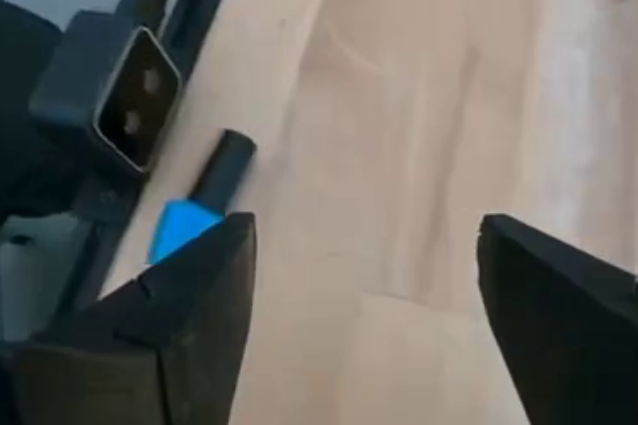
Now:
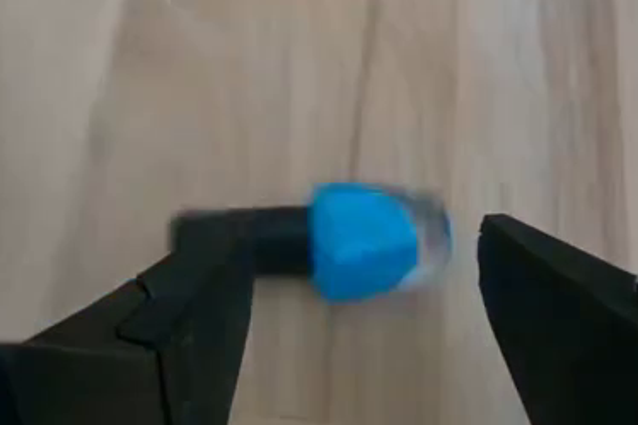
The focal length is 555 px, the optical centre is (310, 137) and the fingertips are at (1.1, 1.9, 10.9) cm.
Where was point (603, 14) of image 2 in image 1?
out of view
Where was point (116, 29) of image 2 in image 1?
[303, 56]
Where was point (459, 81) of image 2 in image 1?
[527, 106]
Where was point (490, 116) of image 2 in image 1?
[548, 131]
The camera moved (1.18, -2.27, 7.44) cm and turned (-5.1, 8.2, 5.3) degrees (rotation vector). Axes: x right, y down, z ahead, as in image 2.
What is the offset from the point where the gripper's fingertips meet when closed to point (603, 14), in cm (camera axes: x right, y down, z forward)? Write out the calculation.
Same point in image 1: out of view, so can't triangulate
Estimated depth: about 15.1 cm
Right of the camera = (x - centre x) * depth / focal length = (603 - 310) * 15.1 / 555 = 8.0 cm
Down from the camera = (y - centre y) * depth / focal length = (14 - 137) * 15.1 / 555 = -3.3 cm
From the fingertips = (right, down, depth) - fingertips = (8.0, -3.3, 15.1) - (1.1, 1.9, 10.9) = (6.9, -5.2, 4.2) cm
If I closed now, would that point be between the fingertips? no
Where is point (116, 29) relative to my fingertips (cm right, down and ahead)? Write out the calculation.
Same point in image 1: (303, 56)
Lens distortion: small
Corrected for the turn = (303, 56) rotated by (5.1, -8.2, -5.3) degrees = (212, 8)
Disparity in x = 212 - 116 = 96 px
Pixels from centre = 212 - 310 = -98 px
Depth = (focal length * move right - pixels from centre * move ahead) / disparity = (555 * 1.18 - (-98) * 7.44) / 96 = (654.9 - (-729.12)) / 96 = 1384.02 / 96 = 14.4 cm
Right of the camera = (x - centre x) * depth / focal length = (116 - 310) * 14.4 / 555 = -5.0 cm
Down from the camera = (y - centre y) * depth / focal length = (29 - 137) * 14.4 / 555 = -2.8 cm
From the fingertips = (right, down, depth) - fingertips = (-5.0, -2.8, 14.4) - (1.1, 1.9, 10.9) = (-6.1, -4.7, 3.5) cm
If I closed now, would that point be between the fingertips? no
